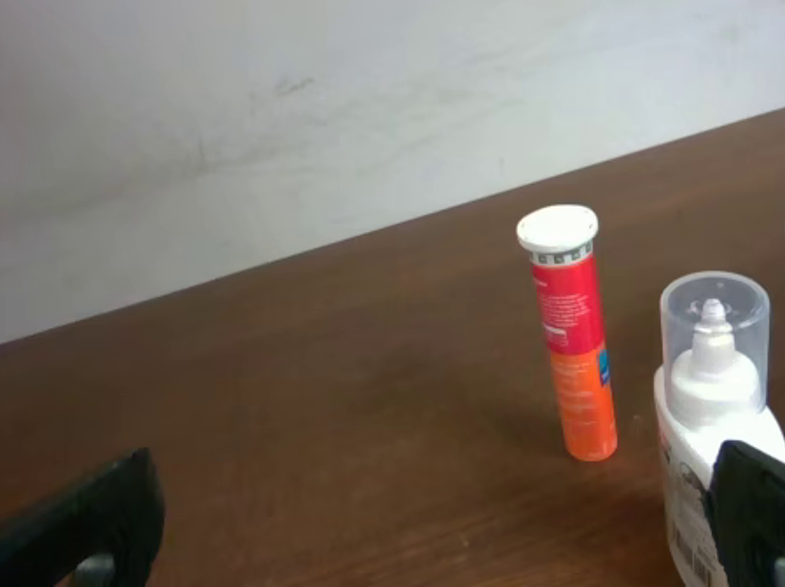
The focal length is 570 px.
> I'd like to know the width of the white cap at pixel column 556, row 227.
3.4 cm.
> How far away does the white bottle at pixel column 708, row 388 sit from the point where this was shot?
17.8 cm.
